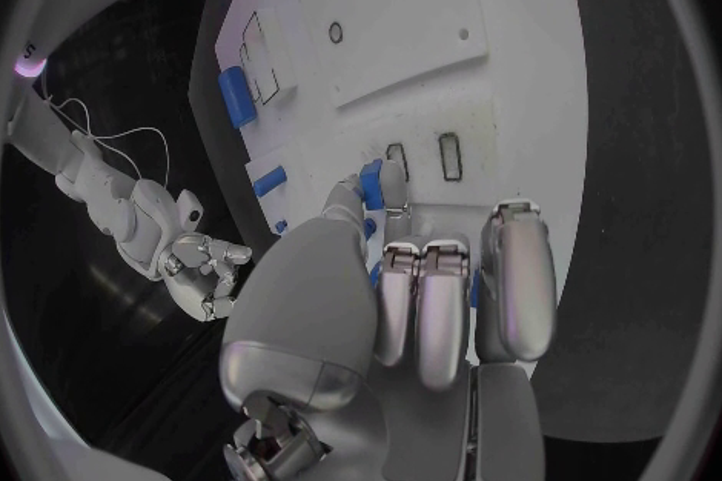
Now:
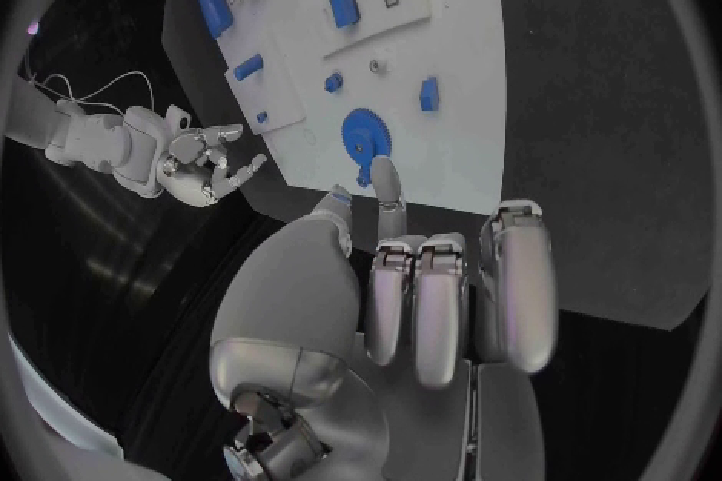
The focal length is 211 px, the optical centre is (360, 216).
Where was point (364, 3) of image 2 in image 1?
[416, 166]
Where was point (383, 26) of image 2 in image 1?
[437, 199]
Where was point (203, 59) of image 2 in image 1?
[225, 135]
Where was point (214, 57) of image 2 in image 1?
[236, 139]
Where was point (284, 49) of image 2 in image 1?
[312, 172]
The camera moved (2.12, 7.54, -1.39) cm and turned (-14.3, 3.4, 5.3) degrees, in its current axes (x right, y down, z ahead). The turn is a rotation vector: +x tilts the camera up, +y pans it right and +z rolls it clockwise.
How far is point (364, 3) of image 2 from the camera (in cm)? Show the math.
Same point in image 1: (416, 166)
Lens distortion: too large to triangulate
Estimated depth ≈ 13.5 cm
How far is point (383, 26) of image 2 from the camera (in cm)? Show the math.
Same point in image 1: (437, 199)
Lens distortion: too large to triangulate
Estimated depth ≈ 14.1 cm
